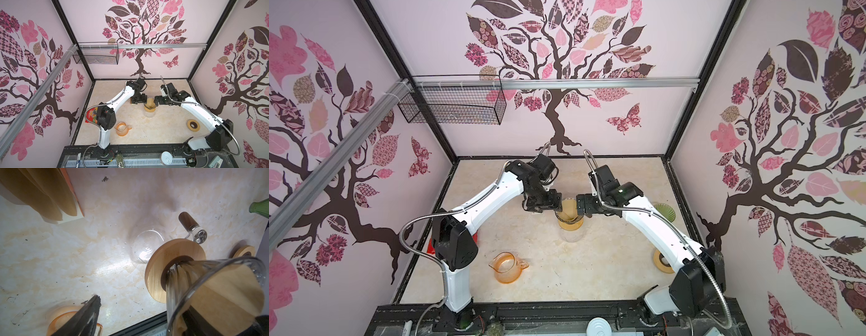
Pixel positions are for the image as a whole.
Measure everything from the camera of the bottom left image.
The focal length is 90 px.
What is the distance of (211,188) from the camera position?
248 mm

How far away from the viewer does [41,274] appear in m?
0.199

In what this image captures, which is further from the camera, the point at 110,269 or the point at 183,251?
the point at 110,269

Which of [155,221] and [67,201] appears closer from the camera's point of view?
[67,201]

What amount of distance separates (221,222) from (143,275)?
0.289 m

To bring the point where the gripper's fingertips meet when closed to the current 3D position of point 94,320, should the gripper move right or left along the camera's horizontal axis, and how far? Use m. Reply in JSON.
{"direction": "left", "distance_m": 0.036}

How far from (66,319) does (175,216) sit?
37.9 centimetres

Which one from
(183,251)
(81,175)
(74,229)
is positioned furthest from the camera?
(74,229)

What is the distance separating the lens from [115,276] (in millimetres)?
251

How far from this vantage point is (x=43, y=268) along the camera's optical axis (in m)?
0.197

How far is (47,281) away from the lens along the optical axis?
8.15 inches

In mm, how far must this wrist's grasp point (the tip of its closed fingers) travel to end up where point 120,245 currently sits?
150

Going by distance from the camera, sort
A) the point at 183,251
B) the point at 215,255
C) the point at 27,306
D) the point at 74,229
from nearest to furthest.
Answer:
the point at 183,251 < the point at 74,229 < the point at 27,306 < the point at 215,255

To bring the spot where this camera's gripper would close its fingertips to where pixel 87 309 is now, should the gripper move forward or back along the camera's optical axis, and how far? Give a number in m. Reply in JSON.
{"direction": "back", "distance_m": 0.021}

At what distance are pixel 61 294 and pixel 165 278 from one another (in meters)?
0.247

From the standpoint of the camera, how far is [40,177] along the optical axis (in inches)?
3.98

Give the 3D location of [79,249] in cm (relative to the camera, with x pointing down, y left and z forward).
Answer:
(0.4, 12.5, 20.5)

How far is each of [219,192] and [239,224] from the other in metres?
0.157

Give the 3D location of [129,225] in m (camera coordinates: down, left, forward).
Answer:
(-0.050, 0.015, 0.219)

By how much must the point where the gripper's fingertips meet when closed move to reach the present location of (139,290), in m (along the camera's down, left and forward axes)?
(0.073, -0.012, 0.197)

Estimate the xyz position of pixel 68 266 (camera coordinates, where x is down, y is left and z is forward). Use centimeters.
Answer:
(3.8, 15.2, 20.9)

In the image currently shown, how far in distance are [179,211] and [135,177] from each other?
0.133 m

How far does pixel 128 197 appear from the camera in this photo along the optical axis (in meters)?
0.199

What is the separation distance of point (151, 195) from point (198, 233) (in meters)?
0.127

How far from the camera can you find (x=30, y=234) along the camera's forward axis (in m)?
0.173

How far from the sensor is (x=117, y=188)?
0.619 feet

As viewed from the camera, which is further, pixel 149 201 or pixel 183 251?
pixel 149 201
